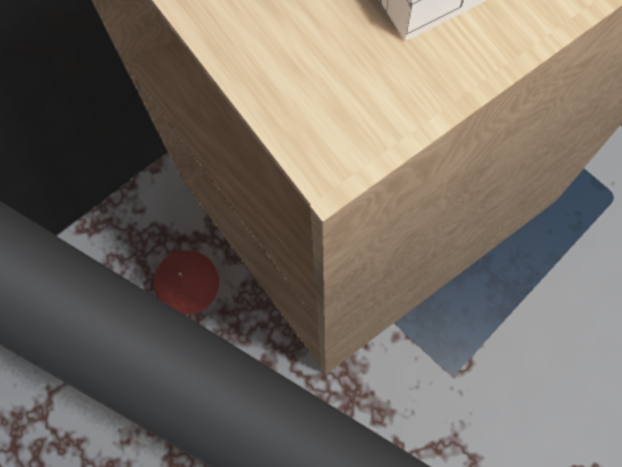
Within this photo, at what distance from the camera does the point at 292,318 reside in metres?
0.876

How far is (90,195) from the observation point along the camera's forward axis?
1431 mm

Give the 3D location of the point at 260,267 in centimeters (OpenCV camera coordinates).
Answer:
(-5.0, 3.4, 88.9)

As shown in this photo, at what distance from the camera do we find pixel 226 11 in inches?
13.92

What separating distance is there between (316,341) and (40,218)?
67.1 centimetres

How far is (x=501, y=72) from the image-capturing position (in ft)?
1.130

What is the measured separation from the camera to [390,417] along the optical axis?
85.9 cm

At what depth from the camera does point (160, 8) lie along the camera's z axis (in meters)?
0.354

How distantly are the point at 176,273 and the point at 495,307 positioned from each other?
314mm

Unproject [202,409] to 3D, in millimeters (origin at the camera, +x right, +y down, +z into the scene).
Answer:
(-49, 80, 407)

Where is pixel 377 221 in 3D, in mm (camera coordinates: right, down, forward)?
(29, -5, 397)

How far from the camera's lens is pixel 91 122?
1.243 m

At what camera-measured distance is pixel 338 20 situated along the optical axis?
1.154 feet

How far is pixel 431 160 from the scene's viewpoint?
1.193ft
